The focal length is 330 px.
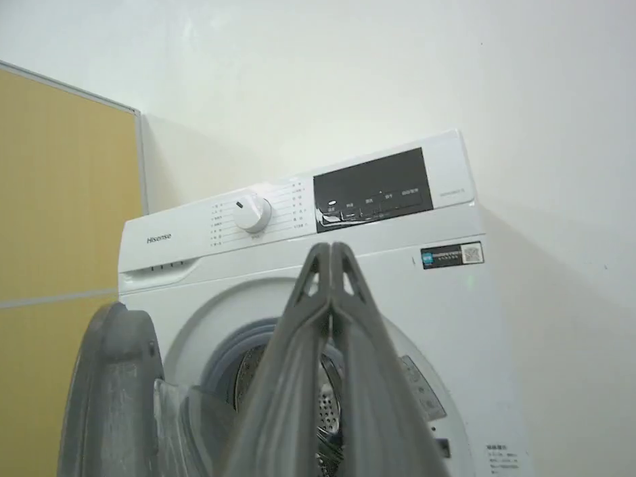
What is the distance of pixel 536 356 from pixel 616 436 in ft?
0.776

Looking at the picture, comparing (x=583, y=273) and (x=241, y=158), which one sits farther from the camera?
(x=241, y=158)

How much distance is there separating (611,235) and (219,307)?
2.748ft

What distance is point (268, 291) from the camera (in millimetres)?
502

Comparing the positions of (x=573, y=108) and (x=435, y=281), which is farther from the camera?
(x=573, y=108)

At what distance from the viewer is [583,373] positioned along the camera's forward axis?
724 mm

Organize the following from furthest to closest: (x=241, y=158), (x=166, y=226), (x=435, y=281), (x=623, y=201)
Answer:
1. (x=241, y=158)
2. (x=623, y=201)
3. (x=166, y=226)
4. (x=435, y=281)

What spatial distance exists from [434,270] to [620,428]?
0.727m

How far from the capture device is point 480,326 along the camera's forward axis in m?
0.368

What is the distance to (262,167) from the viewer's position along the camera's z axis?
1.049 m

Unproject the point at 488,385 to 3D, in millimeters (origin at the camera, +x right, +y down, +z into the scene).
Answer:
(191, 165, 363)

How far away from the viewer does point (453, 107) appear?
831 millimetres

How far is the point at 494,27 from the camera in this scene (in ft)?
2.593

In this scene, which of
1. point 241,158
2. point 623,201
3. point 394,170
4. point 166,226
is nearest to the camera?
point 394,170

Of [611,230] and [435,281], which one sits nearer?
[435,281]

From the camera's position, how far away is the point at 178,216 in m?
0.575

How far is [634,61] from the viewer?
67.1 cm

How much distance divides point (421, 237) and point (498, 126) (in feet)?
1.847

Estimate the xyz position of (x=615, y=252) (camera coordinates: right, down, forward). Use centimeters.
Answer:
(66.2, 3.2, 70.1)

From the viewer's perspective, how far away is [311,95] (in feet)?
3.202

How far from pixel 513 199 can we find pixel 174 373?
2.663 feet

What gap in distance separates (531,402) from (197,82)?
1.327 m

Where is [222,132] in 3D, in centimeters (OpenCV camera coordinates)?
(-30.4, -33.8, 105.7)
